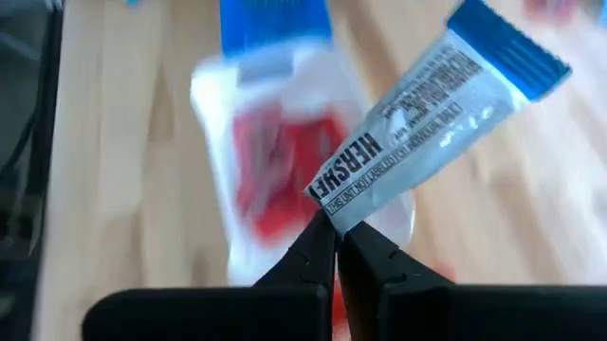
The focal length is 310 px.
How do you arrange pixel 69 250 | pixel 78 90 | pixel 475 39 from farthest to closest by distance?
pixel 78 90, pixel 69 250, pixel 475 39

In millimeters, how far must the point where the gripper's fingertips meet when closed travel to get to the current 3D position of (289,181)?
184

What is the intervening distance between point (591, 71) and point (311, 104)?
0.34m

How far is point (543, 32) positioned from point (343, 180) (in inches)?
18.08

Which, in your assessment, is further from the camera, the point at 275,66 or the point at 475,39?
the point at 275,66

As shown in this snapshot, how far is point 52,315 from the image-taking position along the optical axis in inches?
10.65

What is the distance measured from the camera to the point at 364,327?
7.1 centimetres

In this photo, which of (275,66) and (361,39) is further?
(361,39)

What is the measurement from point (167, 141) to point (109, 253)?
0.409 ft

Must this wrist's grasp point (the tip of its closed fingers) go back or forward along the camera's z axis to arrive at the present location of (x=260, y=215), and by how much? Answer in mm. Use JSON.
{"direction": "forward", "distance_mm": 172}

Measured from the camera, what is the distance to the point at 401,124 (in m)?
0.08

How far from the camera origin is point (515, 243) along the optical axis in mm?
295

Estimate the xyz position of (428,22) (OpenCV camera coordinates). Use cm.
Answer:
(15.5, -19.5, 40.0)

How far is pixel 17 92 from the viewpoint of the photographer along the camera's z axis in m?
0.36

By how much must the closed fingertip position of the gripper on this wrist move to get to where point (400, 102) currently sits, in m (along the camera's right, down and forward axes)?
(0.012, -0.036, -0.032)

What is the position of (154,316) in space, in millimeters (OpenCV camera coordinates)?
(-18, 17, 35)

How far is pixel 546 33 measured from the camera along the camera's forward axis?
0.39 m

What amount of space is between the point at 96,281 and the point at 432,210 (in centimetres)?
32.8

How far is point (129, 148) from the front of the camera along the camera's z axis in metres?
0.33

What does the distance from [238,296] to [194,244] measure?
0.28 metres

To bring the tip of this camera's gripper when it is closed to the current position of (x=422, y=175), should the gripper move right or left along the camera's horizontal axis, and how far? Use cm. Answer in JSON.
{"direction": "right", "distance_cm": 1.8}

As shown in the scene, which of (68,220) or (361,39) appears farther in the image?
(361,39)

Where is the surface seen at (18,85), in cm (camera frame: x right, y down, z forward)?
(-34.6, -10.1, 36.2)

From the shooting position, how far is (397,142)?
0.257 feet

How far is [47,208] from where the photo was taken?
0.31 metres

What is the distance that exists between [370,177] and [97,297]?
1.006ft

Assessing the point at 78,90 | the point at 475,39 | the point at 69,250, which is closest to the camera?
the point at 475,39
